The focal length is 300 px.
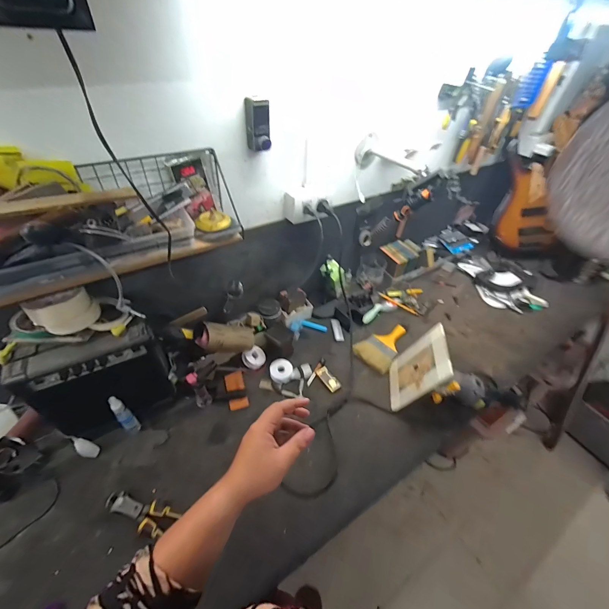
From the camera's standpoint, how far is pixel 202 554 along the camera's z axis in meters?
0.34

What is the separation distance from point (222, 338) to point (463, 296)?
0.88 meters

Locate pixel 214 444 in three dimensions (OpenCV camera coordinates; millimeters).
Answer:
(-213, 330, 699)

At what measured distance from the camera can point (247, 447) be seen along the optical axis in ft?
1.27

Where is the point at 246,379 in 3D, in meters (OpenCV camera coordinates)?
(-0.158, 0.204, 0.805)

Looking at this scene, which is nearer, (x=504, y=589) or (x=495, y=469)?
(x=504, y=589)

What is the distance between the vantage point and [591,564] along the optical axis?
1.06 m

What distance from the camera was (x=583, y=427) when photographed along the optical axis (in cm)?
132.1

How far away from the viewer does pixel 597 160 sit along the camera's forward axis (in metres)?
0.22

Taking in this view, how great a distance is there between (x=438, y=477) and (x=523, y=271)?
94.6cm

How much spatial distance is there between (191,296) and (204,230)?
0.800 ft

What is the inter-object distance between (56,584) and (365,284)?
3.425ft

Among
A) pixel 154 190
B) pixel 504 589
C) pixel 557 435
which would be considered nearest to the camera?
pixel 154 190

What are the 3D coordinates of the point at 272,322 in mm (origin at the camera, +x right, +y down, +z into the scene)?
(-98, 54, 898)

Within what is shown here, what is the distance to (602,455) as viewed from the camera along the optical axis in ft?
4.17

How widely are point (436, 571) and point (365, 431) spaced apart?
87.6 centimetres

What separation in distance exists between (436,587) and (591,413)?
3.105 feet

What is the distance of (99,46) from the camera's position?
39.7 cm

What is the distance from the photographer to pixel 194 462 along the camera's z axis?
2.175 ft

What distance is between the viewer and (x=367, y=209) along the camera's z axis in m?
0.92

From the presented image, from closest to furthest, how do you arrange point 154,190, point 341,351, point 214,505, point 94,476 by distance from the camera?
point 214,505 → point 154,190 → point 94,476 → point 341,351

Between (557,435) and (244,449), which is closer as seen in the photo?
(244,449)

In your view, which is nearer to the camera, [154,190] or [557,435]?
[154,190]
